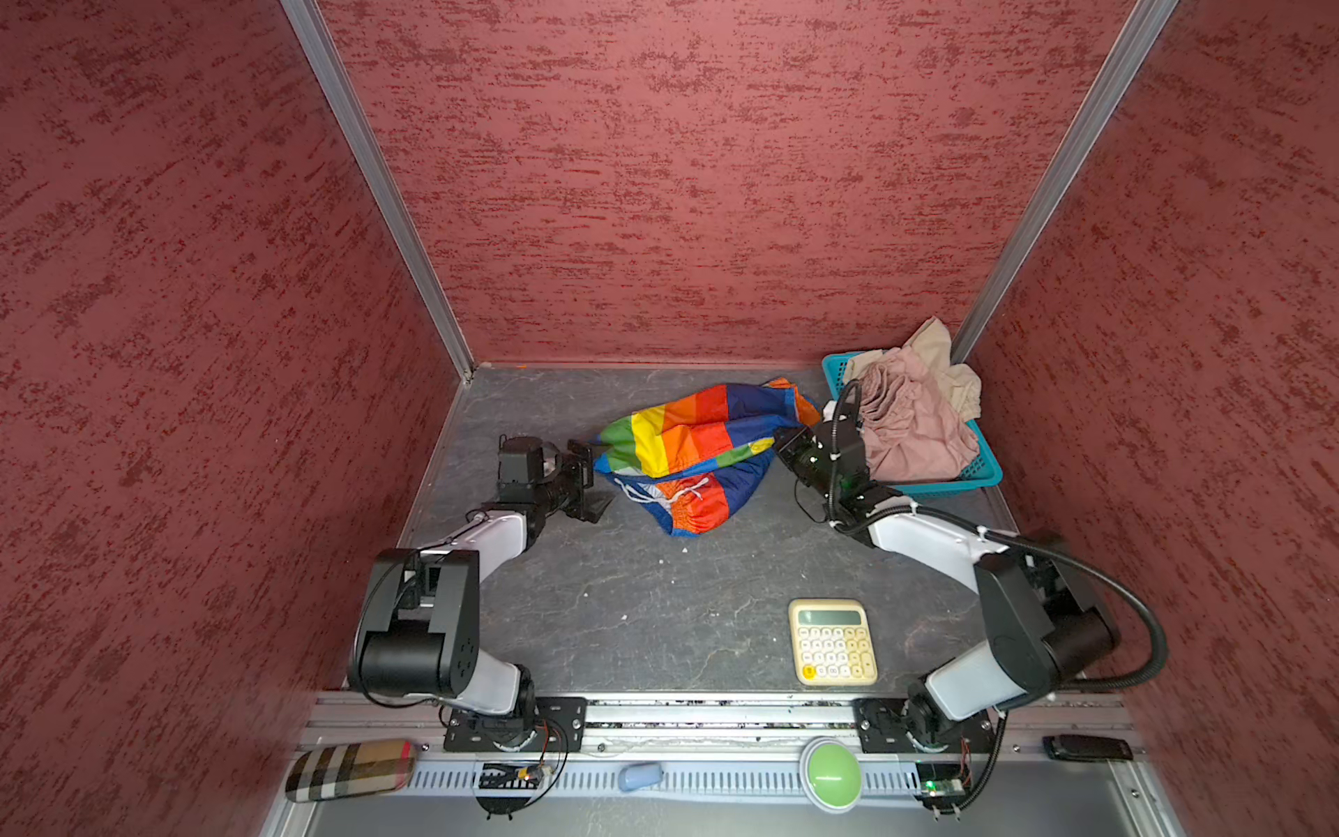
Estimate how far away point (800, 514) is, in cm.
80.0
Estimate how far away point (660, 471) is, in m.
0.969
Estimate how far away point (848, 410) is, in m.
0.815
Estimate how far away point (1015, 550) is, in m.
0.500
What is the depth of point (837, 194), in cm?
94.8
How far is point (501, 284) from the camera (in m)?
1.118
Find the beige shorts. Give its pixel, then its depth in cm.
(932, 343), 113.2 cm
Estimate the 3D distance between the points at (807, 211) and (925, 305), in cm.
37.9
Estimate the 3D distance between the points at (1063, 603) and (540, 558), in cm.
77.6
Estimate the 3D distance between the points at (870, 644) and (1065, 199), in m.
0.864
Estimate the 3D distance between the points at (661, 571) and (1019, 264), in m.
0.949
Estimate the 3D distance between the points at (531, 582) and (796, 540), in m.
0.491
